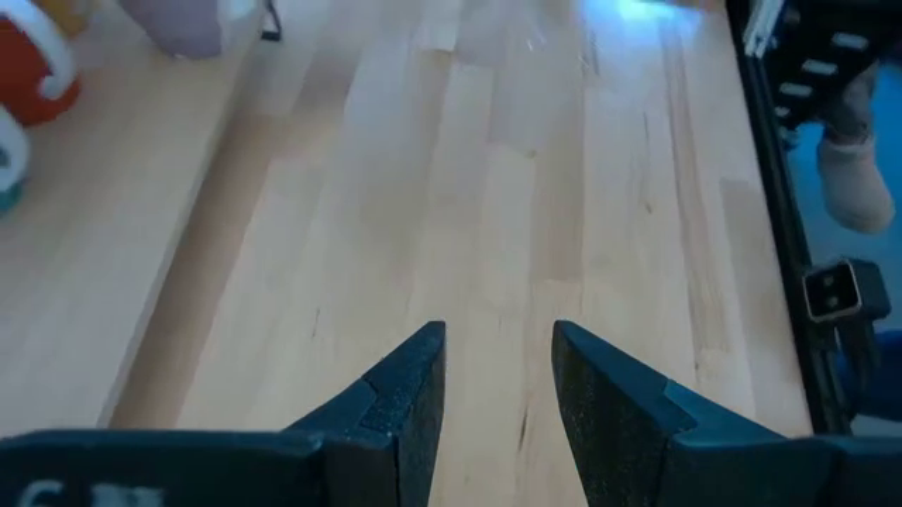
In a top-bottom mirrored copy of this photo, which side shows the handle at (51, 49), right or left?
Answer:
left
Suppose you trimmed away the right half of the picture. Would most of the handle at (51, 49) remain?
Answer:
yes
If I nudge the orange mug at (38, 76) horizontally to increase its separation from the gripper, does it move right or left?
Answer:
left
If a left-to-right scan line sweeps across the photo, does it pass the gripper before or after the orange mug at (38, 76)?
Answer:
after
